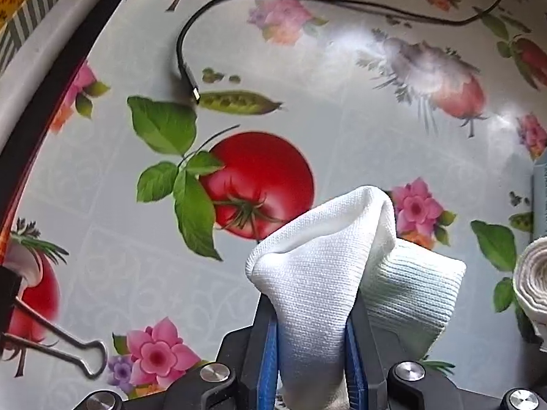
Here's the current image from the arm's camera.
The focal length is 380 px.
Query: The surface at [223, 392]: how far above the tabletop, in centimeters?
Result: Its height is 12.3 cm.
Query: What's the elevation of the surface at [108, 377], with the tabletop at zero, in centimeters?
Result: It's 0.0 cm up.
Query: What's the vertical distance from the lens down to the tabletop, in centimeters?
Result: The camera is at 20.8 cm.
